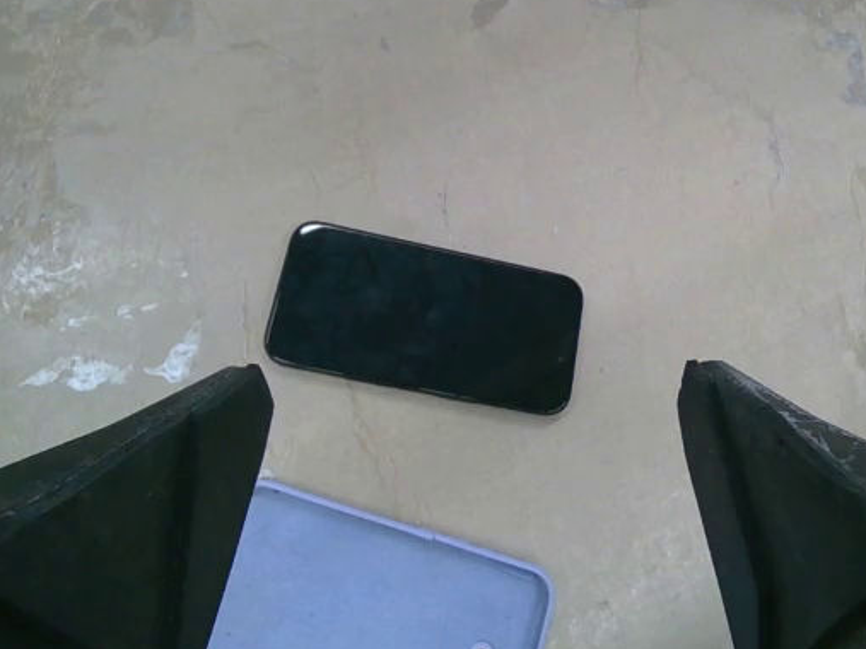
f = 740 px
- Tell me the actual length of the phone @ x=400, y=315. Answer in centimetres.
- 15 centimetres
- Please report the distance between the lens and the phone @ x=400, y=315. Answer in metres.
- 0.35 metres
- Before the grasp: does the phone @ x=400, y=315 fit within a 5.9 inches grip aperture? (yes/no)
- Yes
